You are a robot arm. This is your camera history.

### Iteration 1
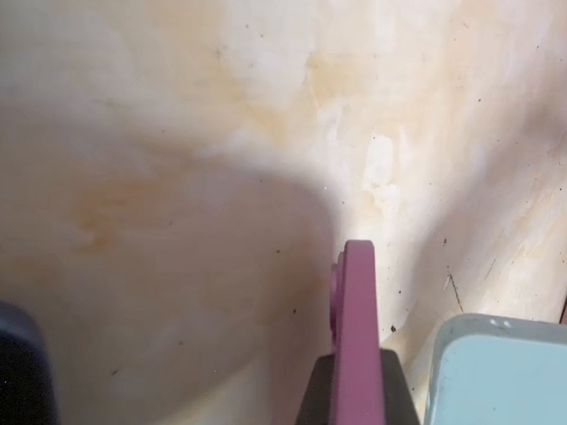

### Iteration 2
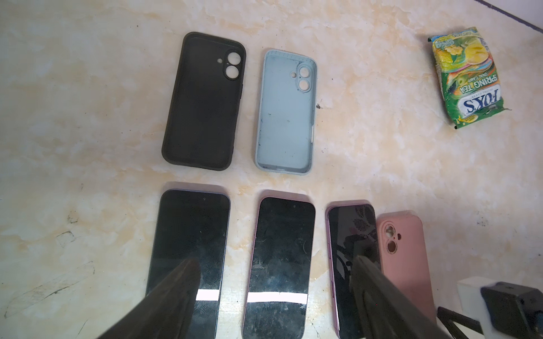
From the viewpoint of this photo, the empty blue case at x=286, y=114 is 0.251 metres away.
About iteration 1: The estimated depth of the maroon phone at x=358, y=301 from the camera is 0.079 metres.
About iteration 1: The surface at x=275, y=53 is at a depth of 0.087 metres.
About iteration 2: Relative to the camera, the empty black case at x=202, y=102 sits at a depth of 0.222 metres.
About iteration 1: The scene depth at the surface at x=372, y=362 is 0.065 metres.
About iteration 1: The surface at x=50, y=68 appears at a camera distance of 0.068 metres.
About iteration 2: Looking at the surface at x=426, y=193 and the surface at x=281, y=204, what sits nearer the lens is the surface at x=281, y=204.
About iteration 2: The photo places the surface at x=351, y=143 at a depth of 0.270 metres.
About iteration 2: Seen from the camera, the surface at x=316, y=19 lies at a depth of 0.282 metres.
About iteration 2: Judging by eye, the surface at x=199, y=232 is 0.201 metres from the camera.
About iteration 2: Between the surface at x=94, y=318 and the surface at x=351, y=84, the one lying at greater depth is the surface at x=351, y=84.
